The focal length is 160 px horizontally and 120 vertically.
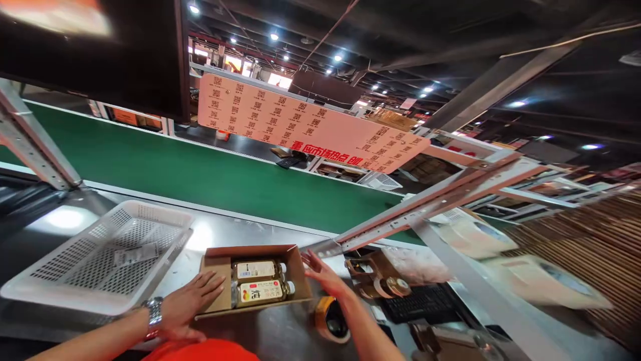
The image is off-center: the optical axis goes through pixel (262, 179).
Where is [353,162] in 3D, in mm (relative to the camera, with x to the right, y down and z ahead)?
(277, -67, 479)

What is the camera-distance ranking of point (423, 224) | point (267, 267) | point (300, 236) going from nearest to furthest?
point (267, 267), point (423, 224), point (300, 236)

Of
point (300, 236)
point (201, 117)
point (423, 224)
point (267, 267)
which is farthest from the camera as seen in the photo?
point (300, 236)

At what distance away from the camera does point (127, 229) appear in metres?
0.716

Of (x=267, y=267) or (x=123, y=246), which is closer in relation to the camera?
(x=267, y=267)

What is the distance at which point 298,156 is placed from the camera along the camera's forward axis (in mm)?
1948

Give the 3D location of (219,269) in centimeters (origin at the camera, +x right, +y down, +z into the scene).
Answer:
(-13.2, 37.1, 48.8)

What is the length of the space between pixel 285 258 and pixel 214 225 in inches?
15.65

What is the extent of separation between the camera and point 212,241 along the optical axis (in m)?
0.760

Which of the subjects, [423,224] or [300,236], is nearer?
[423,224]

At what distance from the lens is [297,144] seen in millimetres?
453

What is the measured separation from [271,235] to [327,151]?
2.248ft

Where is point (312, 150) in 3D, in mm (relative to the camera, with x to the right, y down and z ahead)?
(146, -111, 461)

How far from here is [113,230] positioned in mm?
678

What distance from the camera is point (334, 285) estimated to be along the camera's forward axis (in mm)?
443

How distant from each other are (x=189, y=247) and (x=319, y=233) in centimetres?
73.3

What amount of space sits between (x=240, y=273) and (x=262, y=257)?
0.308ft

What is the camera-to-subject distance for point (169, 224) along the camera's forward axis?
79.8 cm

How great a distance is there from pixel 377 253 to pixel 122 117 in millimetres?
2570

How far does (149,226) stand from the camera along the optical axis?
0.763m

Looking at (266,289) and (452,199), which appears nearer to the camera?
(266,289)

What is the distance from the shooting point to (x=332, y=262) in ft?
2.757

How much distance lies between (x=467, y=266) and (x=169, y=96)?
103.4 cm
